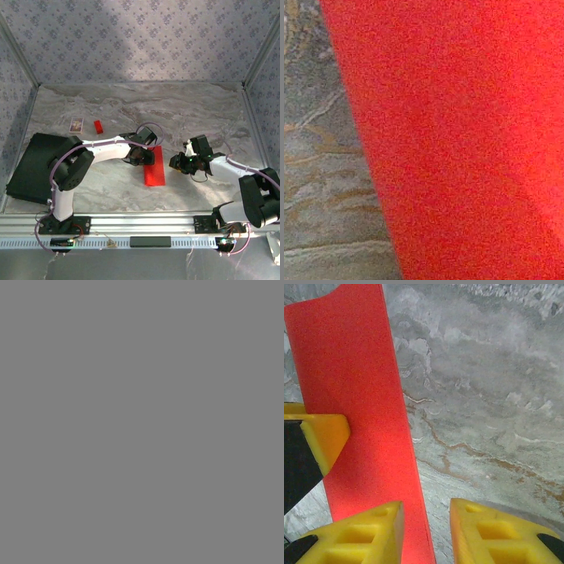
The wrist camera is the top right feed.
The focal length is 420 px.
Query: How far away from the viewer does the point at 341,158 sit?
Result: Approximately 8.1 cm.
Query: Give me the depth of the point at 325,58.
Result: Approximately 7.7 cm.
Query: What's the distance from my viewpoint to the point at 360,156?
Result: Approximately 8.1 cm.
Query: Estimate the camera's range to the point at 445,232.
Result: Approximately 7.9 cm.
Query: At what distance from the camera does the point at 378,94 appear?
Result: Approximately 7.4 cm.
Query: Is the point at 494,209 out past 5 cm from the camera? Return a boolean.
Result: True
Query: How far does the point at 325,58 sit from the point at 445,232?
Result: Approximately 3.8 cm.
